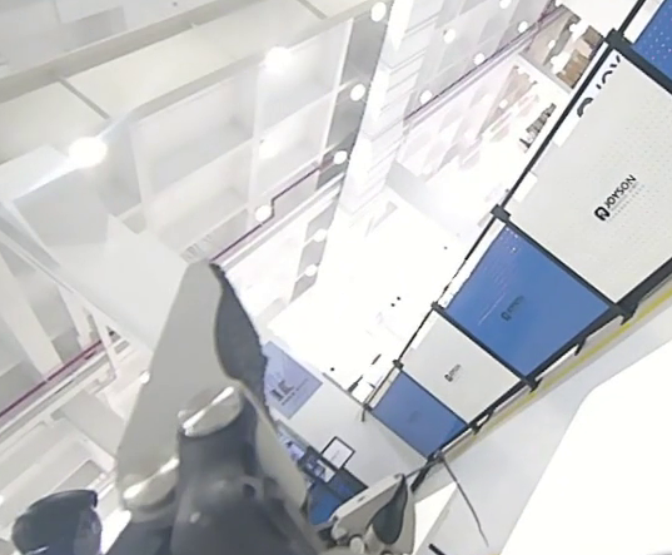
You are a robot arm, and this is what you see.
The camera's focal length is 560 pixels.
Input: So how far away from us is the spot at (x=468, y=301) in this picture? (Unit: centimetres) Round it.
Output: 338 centimetres.
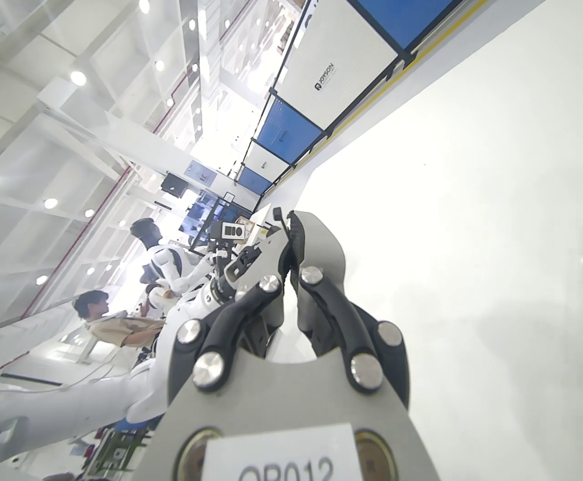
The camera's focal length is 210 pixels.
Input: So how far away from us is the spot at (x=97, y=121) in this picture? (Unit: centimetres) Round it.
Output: 326 centimetres.
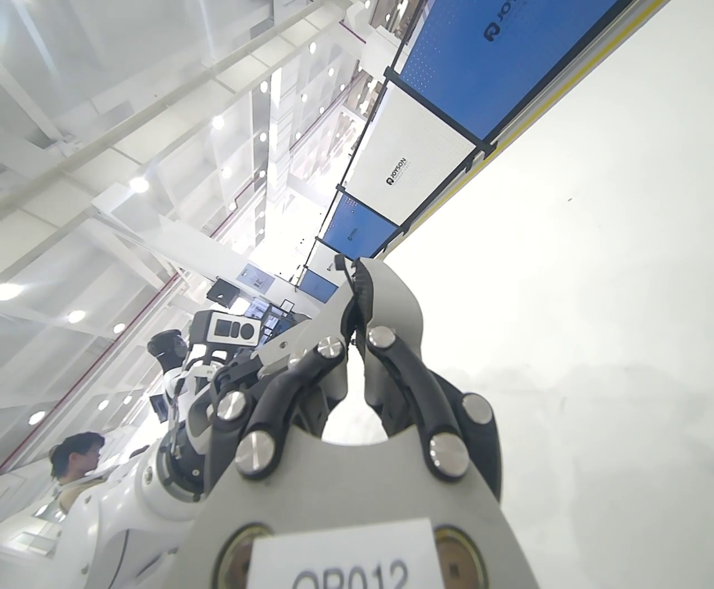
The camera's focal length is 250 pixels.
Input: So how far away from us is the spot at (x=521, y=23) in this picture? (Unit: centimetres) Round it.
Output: 137 centimetres.
